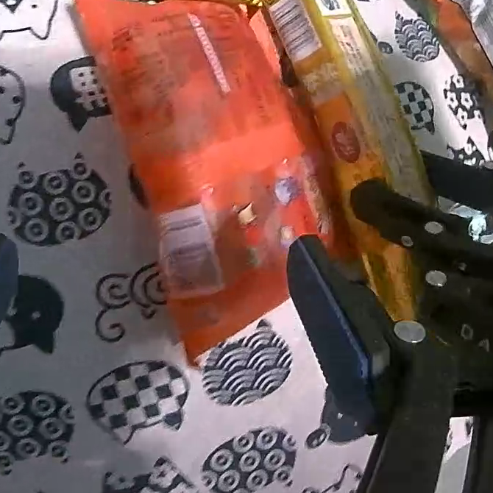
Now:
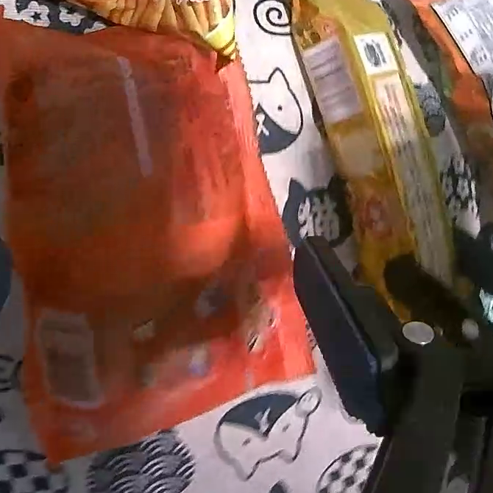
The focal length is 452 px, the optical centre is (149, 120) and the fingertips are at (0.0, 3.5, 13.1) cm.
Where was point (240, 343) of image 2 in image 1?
[313, 225]
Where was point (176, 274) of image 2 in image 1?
[258, 168]
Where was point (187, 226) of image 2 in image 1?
[258, 131]
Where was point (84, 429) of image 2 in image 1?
[210, 316]
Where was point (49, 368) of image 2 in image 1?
[175, 266]
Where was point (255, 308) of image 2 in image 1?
[316, 195]
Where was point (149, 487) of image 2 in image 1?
[257, 380]
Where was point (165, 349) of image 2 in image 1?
[262, 232]
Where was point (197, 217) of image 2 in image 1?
[264, 123]
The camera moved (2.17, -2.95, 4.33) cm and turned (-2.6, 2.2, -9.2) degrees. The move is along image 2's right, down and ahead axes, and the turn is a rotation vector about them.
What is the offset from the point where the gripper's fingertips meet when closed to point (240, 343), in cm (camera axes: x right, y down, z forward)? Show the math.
In image 1: (313, 225)
Lens distortion: too large to triangulate
Depth by eye ≈ 13.5 cm
Right of the camera ≈ 3.1 cm
Down from the camera ≈ 7.4 cm
Offset = (right, down, depth) - fingertips = (3.1, 7.4, 13.5) - (0.0, 3.5, 13.1) = (3.1, 3.9, 0.4) cm
Would closing now pinch that exact spot? no
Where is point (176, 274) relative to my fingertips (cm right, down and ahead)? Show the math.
In image 1: (258, 168)
Lens distortion: small
With the camera's turn undone = (258, 168) rotated by (2.6, -2.2, 9.2) degrees = (232, 162)
Parallax in y = 162 - 274 = -112 px
Pixels from centre = 162 - 120 = 42 px
Depth = (focal length · move down - pixels from centre · move ahead) / parallax = (452 · (-2.95) - 42 · 4.33) / (-112) = (-1333.4 - 181.86) / (-112) = -1515.26 / (-112) = 13.5 cm
Right of the camera ≈ 0.8 cm
Down from the camera ≈ 4.8 cm
Offset = (right, down, depth) - fingertips = (0.8, 4.8, 13.5) - (0.0, 3.5, 13.1) = (0.8, 1.3, 0.4) cm
Would closing now pinch that exact spot? maybe
